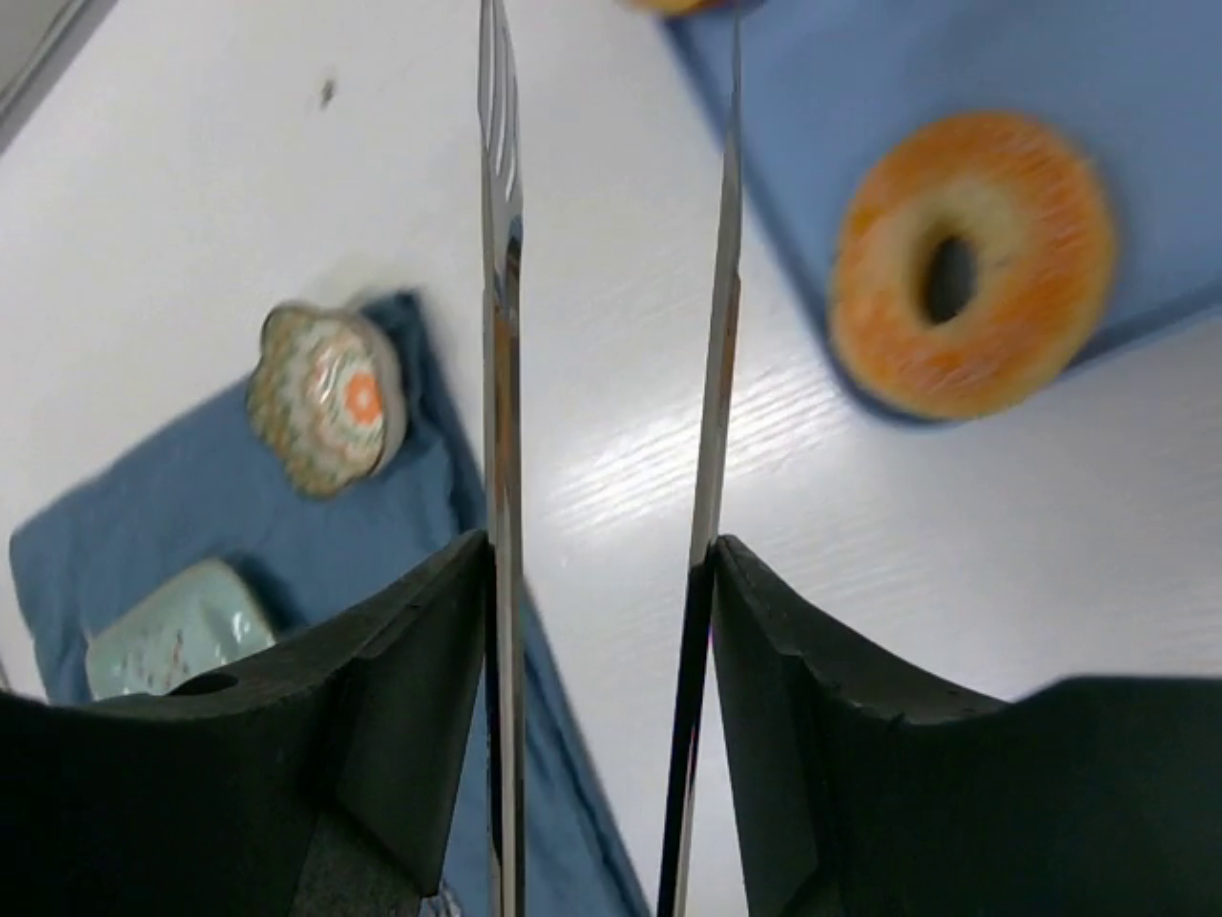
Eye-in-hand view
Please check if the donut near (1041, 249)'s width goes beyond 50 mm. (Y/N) Y
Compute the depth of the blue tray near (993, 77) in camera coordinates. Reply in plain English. Measured from the camera, the blue tray near (993, 77) is 252 mm away.
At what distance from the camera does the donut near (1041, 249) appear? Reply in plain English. From the viewpoint of this photo, the donut near (1041, 249) is 220 mm away.
